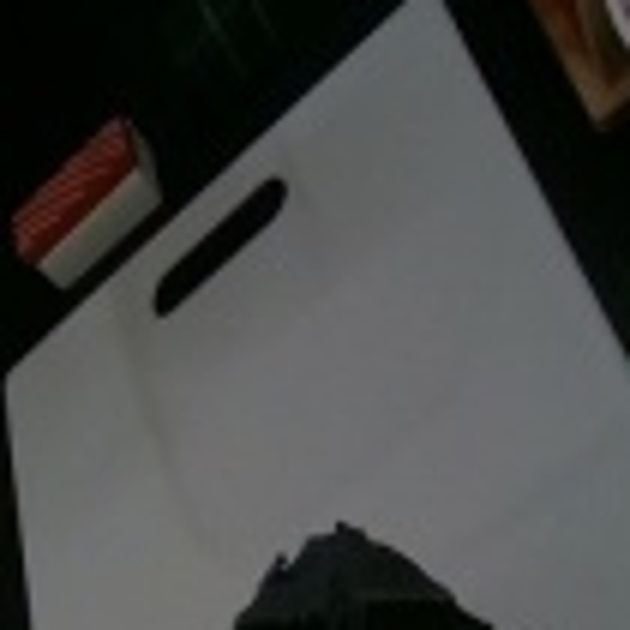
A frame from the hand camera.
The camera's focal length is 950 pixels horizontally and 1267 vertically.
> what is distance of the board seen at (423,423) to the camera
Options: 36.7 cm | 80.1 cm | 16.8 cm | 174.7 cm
36.7 cm
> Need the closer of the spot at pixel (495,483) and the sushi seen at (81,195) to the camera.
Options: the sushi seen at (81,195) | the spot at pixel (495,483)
the spot at pixel (495,483)
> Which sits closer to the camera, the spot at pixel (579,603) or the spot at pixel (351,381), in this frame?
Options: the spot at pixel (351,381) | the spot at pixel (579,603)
the spot at pixel (579,603)
